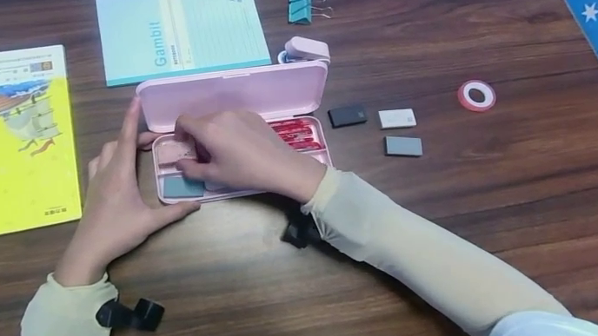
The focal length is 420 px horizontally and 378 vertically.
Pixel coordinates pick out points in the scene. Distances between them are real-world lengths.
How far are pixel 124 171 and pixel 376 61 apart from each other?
0.36 meters

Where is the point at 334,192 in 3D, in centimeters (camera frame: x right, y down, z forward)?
(3.1, 2.5, 39.5)

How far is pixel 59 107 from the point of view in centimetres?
46.0

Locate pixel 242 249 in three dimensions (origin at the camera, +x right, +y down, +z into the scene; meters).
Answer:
(-0.064, 0.100, 0.475)

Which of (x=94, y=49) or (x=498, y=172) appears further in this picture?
(x=498, y=172)

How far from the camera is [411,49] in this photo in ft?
1.89

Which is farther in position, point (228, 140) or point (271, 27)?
point (271, 27)

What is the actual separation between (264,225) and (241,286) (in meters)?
0.07

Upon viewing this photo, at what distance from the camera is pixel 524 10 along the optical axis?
24.84 inches

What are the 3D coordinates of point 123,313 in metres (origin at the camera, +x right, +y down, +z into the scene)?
(-0.164, 0.151, 0.398)

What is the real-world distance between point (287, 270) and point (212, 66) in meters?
0.29

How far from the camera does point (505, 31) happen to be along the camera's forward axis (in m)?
0.61

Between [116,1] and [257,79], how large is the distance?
25.2 cm

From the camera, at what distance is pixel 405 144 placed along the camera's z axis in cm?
52.9

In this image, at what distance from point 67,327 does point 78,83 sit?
0.30 metres

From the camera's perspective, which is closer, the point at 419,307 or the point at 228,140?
the point at 228,140

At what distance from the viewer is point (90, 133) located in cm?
47.2

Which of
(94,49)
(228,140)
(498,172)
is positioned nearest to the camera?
(228,140)

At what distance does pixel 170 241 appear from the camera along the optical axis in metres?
0.47

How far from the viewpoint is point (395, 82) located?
1.804ft

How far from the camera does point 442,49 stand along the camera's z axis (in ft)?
1.92

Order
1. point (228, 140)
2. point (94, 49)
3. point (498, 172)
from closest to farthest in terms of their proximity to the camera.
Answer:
point (228, 140) → point (94, 49) → point (498, 172)

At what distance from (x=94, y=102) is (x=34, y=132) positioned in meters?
0.07
